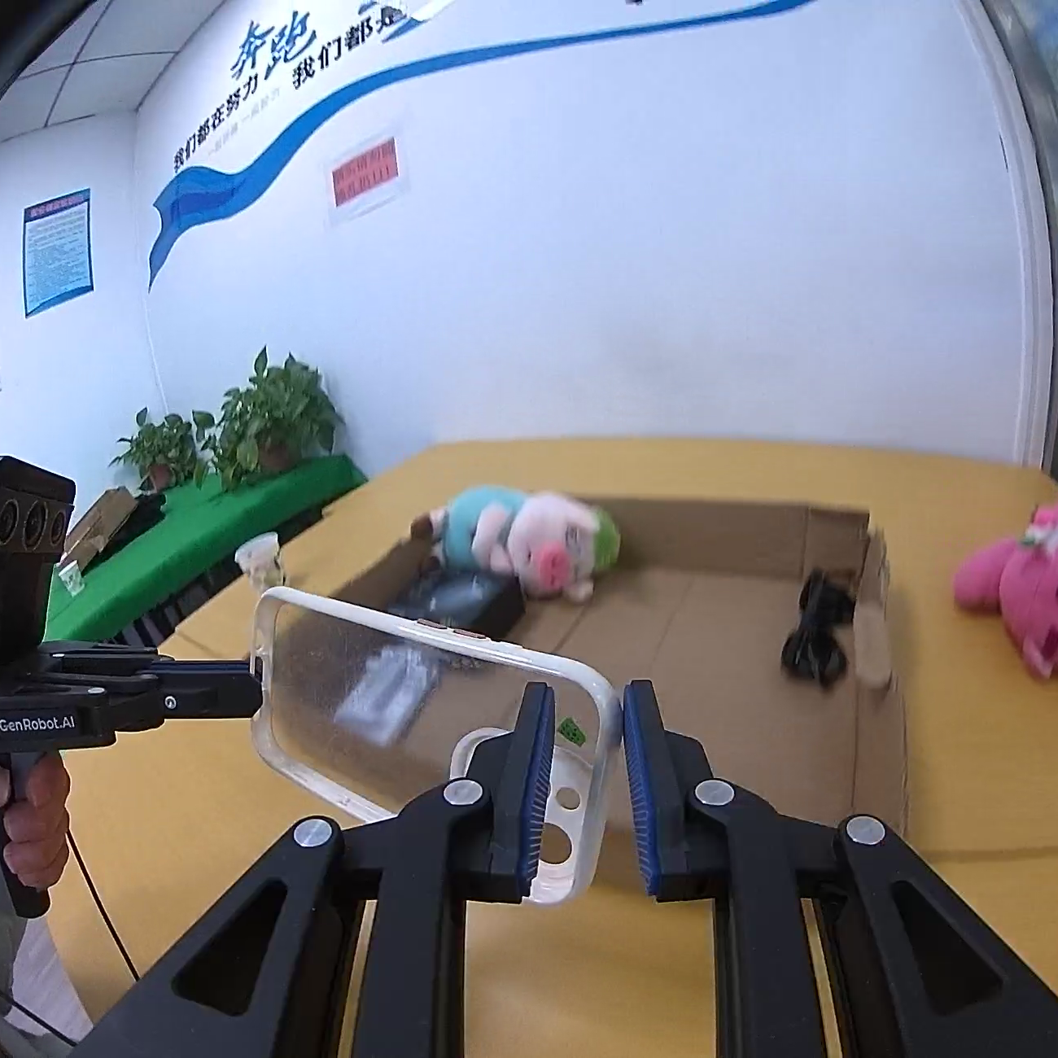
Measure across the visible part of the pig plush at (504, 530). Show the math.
Actual span ≈ 18.5 cm
Edge pixels: (440, 508), (609, 568)
Apparent span = √((609 - 440)² + (568 - 508)²) = 179 px
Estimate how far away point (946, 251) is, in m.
0.574
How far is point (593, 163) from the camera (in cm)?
72.6
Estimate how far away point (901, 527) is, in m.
0.551
